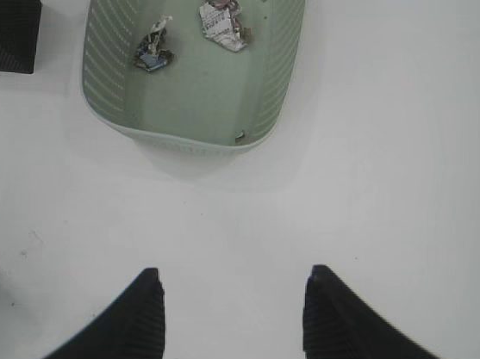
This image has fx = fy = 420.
[INFO] fingertip distance (the basket at pixel column 191, row 87): 31.1 centimeters
